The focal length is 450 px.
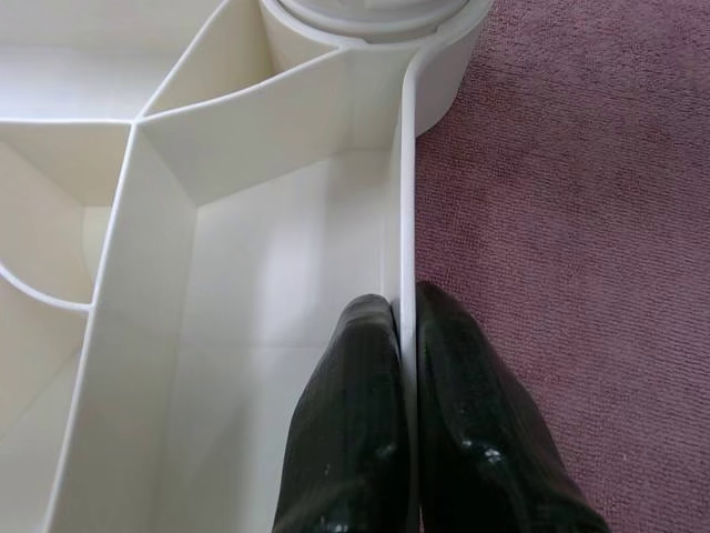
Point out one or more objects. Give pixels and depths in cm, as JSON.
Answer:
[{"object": "thin rim wall", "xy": [407, 201], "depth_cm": 9.0}]

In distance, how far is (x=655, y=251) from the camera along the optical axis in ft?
0.483

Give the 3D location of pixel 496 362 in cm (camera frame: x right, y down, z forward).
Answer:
(2.1, 1.5, 6.8)

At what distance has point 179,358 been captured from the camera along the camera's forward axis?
0.143 meters

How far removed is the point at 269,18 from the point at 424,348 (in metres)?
0.124

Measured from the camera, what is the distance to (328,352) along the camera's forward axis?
0.074 metres

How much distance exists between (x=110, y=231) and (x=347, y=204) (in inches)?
2.93

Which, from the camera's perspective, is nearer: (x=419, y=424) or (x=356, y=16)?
(x=419, y=424)

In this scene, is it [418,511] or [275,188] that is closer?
[418,511]

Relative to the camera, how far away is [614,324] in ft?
0.453

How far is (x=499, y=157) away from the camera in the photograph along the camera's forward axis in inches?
6.36

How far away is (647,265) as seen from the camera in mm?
145

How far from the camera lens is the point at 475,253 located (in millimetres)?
149

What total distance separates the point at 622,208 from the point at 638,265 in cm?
2.1

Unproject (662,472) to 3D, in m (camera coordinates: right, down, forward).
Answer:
(0.082, 0.056, 0.122)

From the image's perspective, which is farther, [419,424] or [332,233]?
[332,233]

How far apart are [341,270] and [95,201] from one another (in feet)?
0.322

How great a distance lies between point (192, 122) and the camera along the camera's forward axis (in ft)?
0.426
